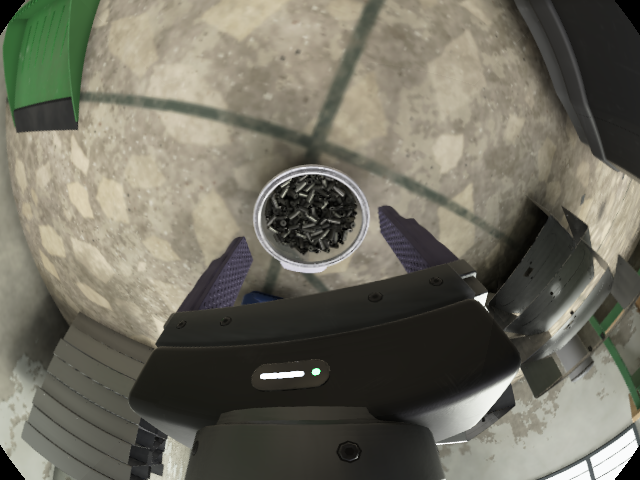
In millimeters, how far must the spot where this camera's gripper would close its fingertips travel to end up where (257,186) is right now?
84

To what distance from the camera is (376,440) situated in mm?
27

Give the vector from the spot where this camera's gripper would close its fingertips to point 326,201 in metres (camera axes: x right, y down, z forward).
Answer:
(0.012, -0.028, 0.007)

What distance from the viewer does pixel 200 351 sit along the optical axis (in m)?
0.058

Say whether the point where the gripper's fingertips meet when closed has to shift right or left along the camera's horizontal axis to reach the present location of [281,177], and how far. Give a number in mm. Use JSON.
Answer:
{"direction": "left", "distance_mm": 24}

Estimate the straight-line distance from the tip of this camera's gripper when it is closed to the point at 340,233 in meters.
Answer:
0.041

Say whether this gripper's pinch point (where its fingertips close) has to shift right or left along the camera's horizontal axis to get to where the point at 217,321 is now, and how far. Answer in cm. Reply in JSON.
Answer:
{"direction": "left", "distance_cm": 3.0}

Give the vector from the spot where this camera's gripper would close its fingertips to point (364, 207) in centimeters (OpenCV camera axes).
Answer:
(4.4, -2.3, 0.4)

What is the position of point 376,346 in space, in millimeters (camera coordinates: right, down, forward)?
(14, 26, 50)

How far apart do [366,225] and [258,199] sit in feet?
0.315

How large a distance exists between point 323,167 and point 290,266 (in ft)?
0.334

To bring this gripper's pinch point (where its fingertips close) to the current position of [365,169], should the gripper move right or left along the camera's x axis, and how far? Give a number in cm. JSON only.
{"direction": "right", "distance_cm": 5.2}

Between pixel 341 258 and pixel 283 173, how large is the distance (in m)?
0.099

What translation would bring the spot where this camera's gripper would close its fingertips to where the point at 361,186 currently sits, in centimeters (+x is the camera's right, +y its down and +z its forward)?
(4.9, -5.1, 4.4)

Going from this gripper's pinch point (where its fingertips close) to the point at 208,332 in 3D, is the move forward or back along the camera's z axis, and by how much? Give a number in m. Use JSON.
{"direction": "back", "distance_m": 0.119}

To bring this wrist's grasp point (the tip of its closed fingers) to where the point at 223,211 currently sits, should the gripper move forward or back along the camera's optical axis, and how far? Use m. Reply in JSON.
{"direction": "forward", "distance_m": 0.048}

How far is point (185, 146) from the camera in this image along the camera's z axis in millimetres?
190

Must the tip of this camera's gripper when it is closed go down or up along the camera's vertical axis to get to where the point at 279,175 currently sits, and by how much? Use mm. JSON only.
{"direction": "up", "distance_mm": 45}

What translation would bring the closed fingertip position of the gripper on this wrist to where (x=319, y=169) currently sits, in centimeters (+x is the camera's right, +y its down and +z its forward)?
(0.6, -5.0, -1.5)

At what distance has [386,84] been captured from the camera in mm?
172
